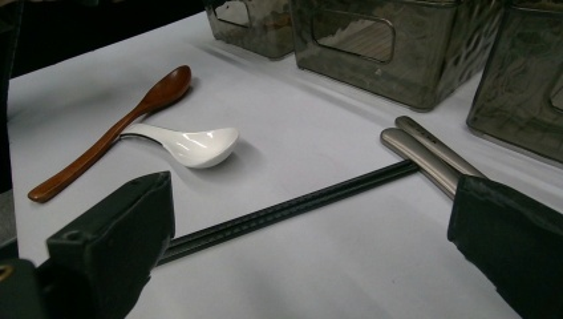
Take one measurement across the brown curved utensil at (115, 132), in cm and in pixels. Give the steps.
Physical size ~ 17.5 cm
Edge pixels: (32, 199), (190, 72)
Size in pixels = sqrt((190 - 32)**2 + (199 - 72)**2) = 203 px
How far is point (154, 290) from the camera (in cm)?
14.9
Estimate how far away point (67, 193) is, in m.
0.219
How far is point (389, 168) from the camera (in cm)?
18.1
